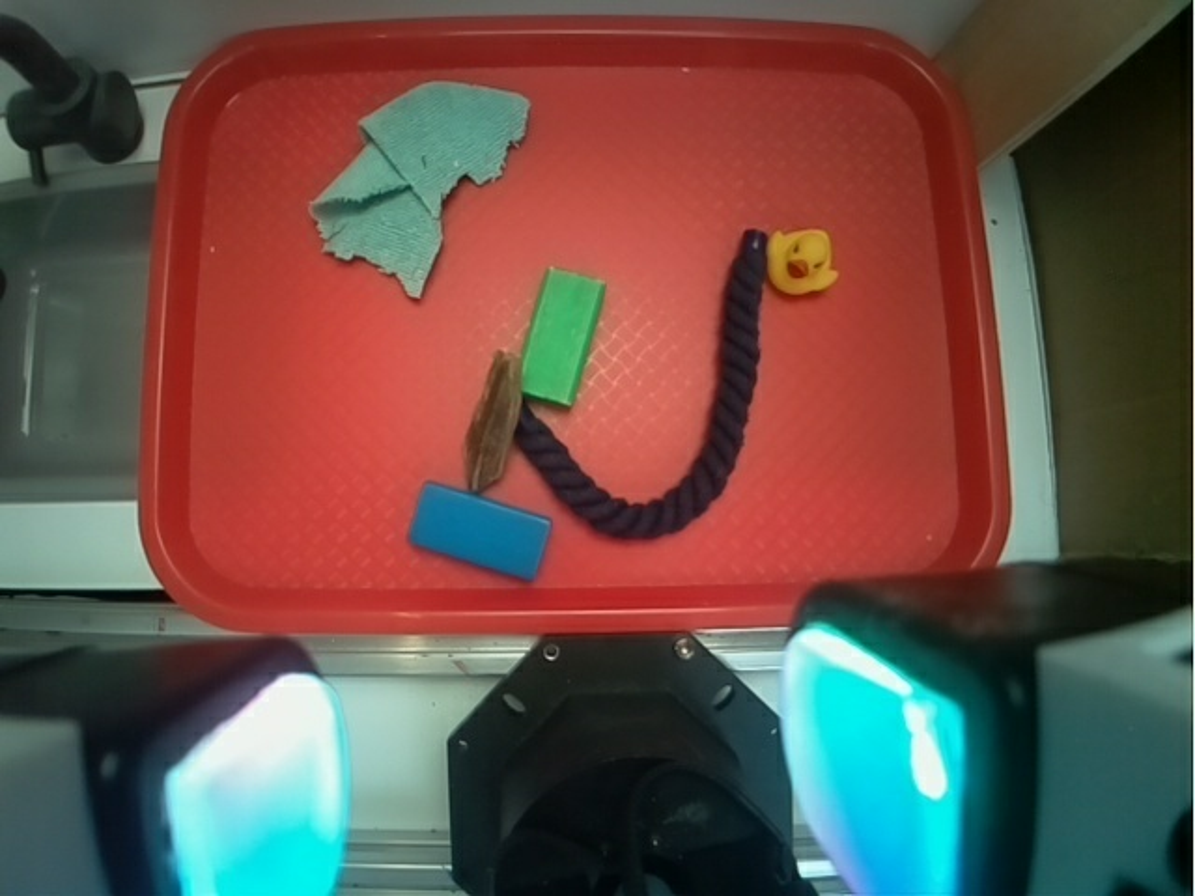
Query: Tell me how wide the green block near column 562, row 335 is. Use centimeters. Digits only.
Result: 3.1
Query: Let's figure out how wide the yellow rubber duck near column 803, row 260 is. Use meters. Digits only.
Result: 0.030
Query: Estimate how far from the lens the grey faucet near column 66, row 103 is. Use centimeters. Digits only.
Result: 27.2
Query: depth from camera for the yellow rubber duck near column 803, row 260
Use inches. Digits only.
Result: 11.2
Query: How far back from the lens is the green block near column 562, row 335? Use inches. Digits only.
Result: 11.4
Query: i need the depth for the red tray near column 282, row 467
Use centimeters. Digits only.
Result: 29.1
